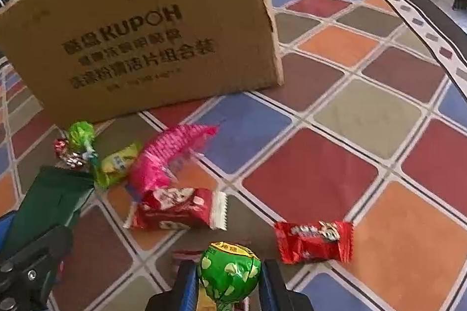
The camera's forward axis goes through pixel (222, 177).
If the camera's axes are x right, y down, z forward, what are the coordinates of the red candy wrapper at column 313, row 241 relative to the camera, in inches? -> (1.7, 1.1, 5.8)
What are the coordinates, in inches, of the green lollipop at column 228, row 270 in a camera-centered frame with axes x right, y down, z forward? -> (0.0, 1.2, 4.2)
